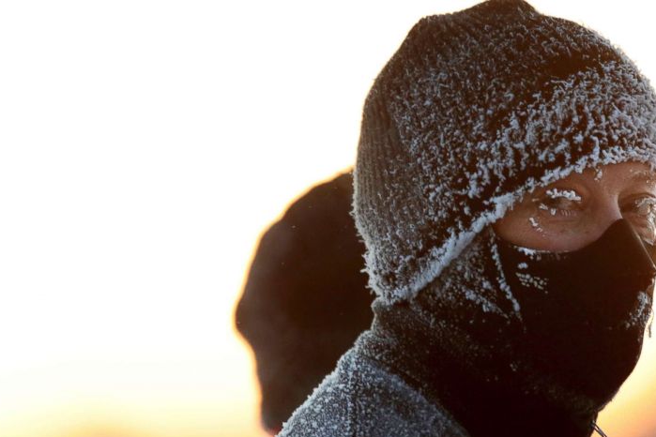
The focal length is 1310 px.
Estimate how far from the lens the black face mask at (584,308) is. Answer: 105.1 centimeters, roughly.
